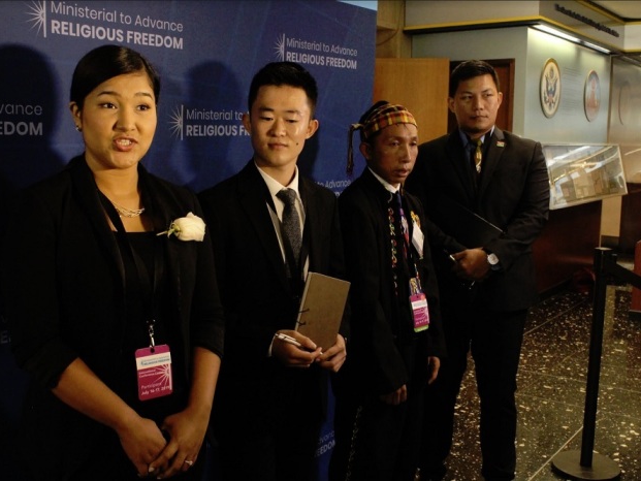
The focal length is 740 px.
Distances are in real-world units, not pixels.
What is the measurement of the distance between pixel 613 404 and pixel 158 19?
11.3ft

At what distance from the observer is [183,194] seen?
1864mm

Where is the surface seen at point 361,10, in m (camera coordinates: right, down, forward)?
(0.17, -0.97, 3.14)

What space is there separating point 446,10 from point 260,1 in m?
6.86

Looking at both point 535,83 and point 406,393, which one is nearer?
point 406,393

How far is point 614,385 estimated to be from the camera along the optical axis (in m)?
4.66

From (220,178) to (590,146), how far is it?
601cm

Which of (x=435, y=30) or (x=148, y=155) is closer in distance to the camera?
(x=148, y=155)

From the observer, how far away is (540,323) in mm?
6213

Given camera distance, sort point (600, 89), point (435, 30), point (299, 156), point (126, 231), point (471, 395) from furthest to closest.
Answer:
point (600, 89), point (435, 30), point (471, 395), point (299, 156), point (126, 231)

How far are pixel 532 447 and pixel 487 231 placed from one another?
4.39ft

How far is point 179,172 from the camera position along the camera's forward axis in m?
2.37

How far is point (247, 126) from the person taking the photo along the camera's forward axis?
2.18 m

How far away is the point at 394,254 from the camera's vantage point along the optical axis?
8.15 feet

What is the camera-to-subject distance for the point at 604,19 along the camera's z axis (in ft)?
35.8

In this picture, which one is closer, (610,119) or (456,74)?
(456,74)

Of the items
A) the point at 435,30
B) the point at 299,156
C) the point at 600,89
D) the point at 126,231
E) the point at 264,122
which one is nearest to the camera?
the point at 126,231

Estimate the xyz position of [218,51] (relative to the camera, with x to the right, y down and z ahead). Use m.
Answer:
(-0.34, -0.63, 2.45)

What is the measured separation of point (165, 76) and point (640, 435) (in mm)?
3069

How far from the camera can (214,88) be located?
2449 mm

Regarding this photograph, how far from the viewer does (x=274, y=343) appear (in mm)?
2041

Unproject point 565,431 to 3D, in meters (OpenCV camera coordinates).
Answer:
(1.28, 1.00, 3.91)

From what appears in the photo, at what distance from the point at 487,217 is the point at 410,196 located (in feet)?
1.66
